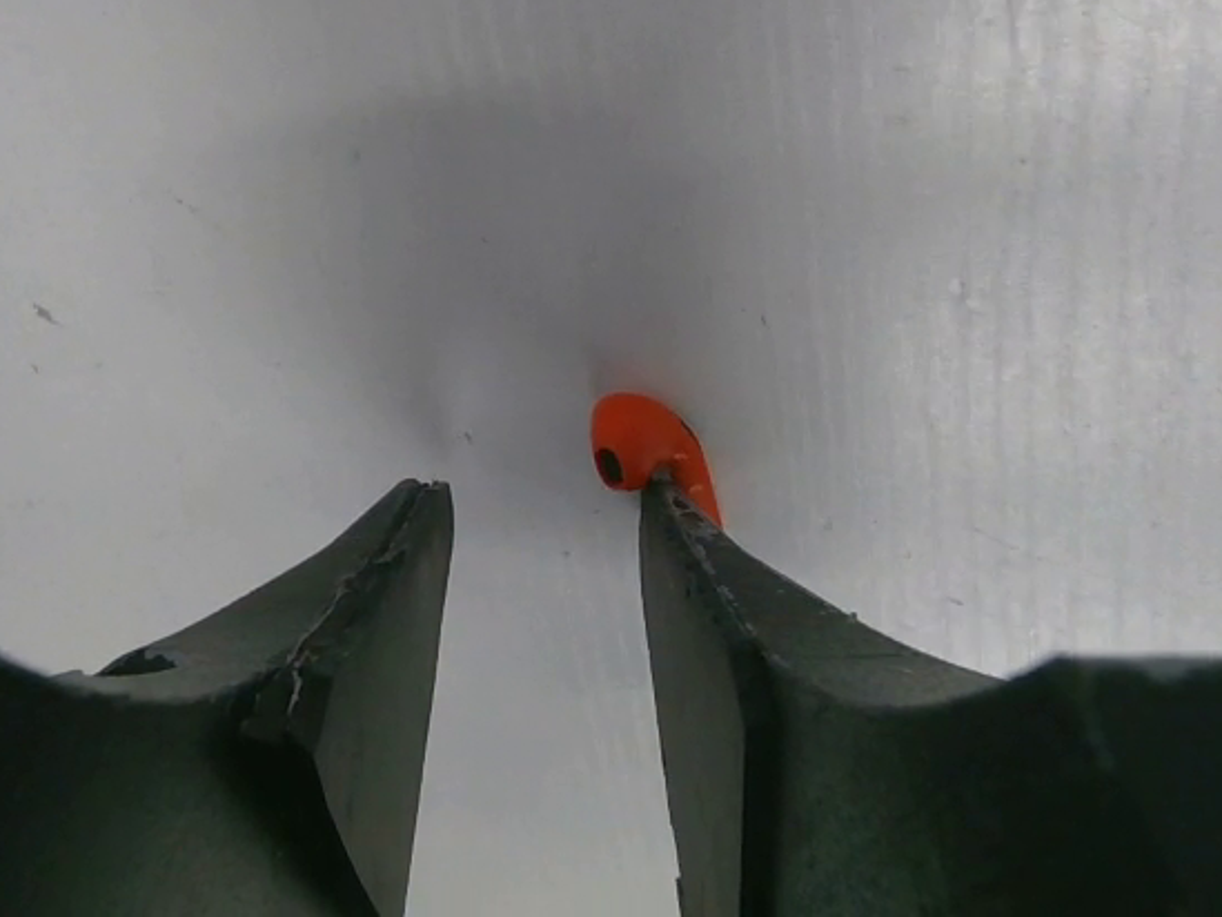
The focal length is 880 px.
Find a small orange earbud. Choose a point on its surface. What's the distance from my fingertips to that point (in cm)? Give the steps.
Where the fingertips would meet: at (540, 497), depth ~ 14.9 cm
Small orange earbud: at (639, 437), depth ~ 14.0 cm
Ahead = object depth - fingertip depth = 14.0 - 14.9 = -0.9 cm
Right of the fingertips ~ 1.6 cm
Down from the fingertips ~ -1.1 cm
Straight-line distance = sqrt(ahead**2 + right**2 + down**2) = sqrt((-0.9)**2 + 1.6**2 + (-1.1)**2) = 2.1 cm
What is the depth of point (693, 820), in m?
0.093
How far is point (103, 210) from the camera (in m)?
0.157
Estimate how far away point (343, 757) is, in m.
0.079
